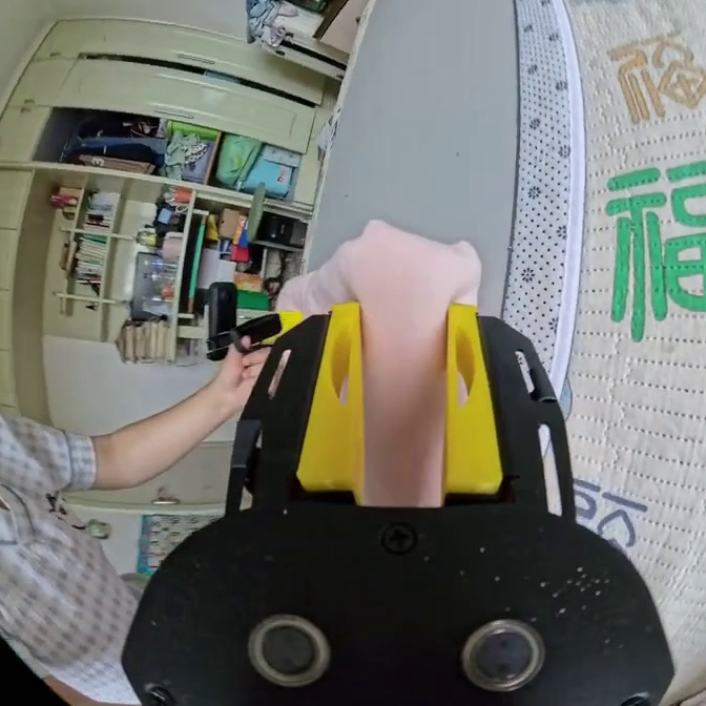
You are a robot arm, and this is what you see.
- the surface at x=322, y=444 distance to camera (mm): 73
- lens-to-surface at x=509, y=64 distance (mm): 154
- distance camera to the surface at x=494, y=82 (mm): 171
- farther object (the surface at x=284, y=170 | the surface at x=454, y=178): surface at x=284, y=170
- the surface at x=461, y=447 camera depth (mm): 67
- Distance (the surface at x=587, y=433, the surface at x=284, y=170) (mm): 2323
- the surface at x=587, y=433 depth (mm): 140
